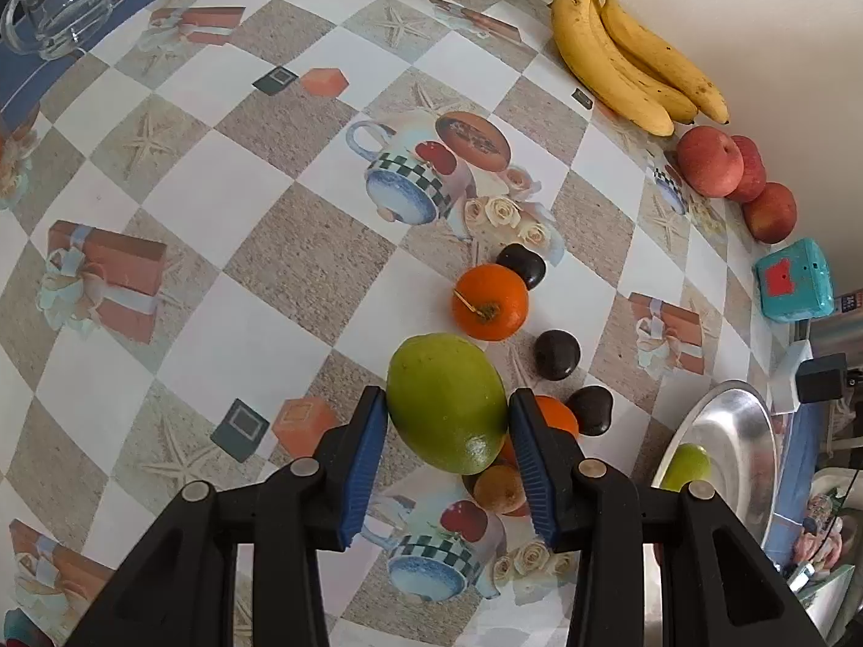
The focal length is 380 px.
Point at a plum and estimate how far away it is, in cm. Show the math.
Location: (557, 352)
Edge pixels: (556, 329), (556, 381)
Apparent span = 381 - 329 = 52 px
Real span ≈ 2.8 cm
Depth = focal length · real span / apparent span = 380 · 2.8 / 52 = 20.5 cm
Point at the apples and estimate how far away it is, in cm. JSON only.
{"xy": [709, 160], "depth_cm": 27.3}
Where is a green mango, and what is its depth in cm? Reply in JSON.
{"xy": [445, 401], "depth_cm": 10.6}
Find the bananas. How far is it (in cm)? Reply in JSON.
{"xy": [626, 56], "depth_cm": 29.5}
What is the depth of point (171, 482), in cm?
12.6
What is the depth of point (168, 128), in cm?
16.3
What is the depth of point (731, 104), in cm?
31.6
